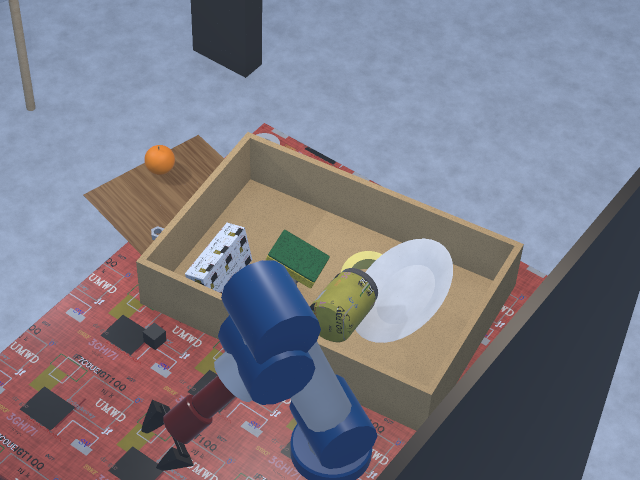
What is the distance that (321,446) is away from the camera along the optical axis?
2.324 m

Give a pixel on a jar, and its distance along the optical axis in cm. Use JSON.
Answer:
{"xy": [344, 304], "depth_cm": 247.7}

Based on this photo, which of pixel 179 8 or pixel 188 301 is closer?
pixel 188 301

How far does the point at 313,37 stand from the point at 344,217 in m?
1.832

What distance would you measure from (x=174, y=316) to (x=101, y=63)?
6.469ft

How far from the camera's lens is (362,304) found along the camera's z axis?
250.6 cm

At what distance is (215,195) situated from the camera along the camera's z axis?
9.069ft

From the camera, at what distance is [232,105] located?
4.326 m

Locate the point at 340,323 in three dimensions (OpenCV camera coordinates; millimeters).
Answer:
(36, 147, 2476)

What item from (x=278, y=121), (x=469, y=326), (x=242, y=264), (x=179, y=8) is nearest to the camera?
(x=469, y=326)

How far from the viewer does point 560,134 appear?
4284 mm

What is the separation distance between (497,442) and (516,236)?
1.807m

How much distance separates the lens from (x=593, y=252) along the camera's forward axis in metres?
2.171

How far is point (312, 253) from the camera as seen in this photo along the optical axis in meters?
2.668

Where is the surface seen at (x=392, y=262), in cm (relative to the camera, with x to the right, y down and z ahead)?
(13.4, 4.2, 261.5)

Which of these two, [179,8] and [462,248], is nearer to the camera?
[462,248]

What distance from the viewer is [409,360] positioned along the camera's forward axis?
2.596 meters

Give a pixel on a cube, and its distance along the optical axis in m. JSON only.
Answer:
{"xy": [154, 336], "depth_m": 2.581}

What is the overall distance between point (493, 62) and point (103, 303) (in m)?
2.180
